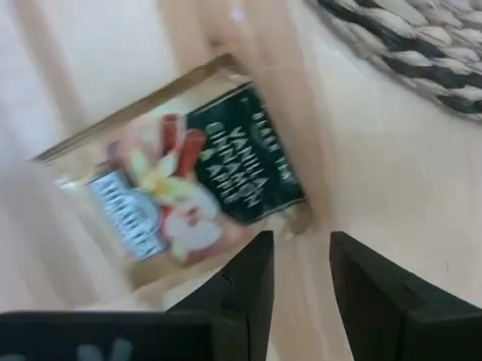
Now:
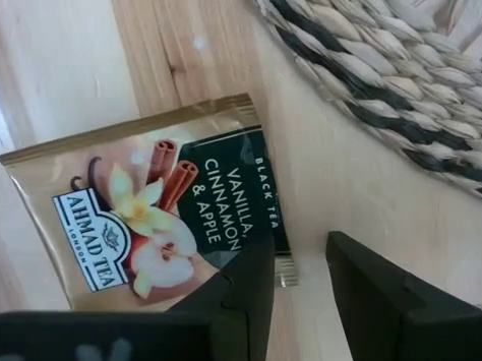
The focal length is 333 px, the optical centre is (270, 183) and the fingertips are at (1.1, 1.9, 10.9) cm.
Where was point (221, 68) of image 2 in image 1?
[260, 36]
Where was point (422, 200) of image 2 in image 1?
[459, 140]
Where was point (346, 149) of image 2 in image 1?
[383, 101]
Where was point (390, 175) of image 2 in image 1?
[426, 122]
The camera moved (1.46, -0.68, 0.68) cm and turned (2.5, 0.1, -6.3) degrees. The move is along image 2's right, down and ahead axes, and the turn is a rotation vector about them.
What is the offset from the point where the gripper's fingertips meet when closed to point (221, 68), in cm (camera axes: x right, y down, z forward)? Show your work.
In image 1: (260, 36)
Lens distortion: small
With the camera's turn undone = (260, 36) rotated by (-2.5, -0.1, 6.3) degrees = (275, 53)
Shift in x = 275 - 221 = 54 px
Pixels from centre = 275 - 270 = 5 px
Depth = (focal length · move right - pixels from centre · move ahead) / shift = (333 · 1.46 - 5 · 0.68) / 54 = (486.18 - 3.4) / 54 = 482.78 / 54 = 8.9 cm
Right of the camera = (x - centre x) · depth / focal length = (221 - 270) · 8.9 / 333 = -1.3 cm
Down from the camera = (y - centre y) · depth / focal length = (68 - 183) · 8.9 / 333 = -3.1 cm
Offset = (right, down, depth) - fingertips = (-1.3, -3.1, 8.9) - (1.1, 1.9, 10.9) = (-2.4, -5.0, -2.0) cm
Between the fingers? no
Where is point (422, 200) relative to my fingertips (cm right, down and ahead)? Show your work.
In image 1: (459, 140)
Lens distortion: small
With the camera's turn undone = (459, 140) rotated by (-2.5, -0.1, 6.3) degrees = (460, 176)
Shift in x = 460 - 422 = 38 px
Pixels from centre = 460 - 270 = 190 px
Depth = (focal length · move right - pixels from centre · move ahead) / shift = (333 · 1.46 - 190 · 0.68) / 38 = (486.18 - 129.2) / 38 = 356.98 / 38 = 9.4 cm
Right of the camera = (x - centre x) · depth / focal length = (422 - 270) · 9.4 / 333 = 4.3 cm
Down from the camera = (y - centre y) · depth / focal length = (200 - 183) · 9.4 / 333 = 0.5 cm
Offset = (right, down, depth) - fingertips = (4.3, 0.5, 9.4) - (1.1, 1.9, 10.9) = (3.2, -1.4, -1.5) cm
Between the fingers? no
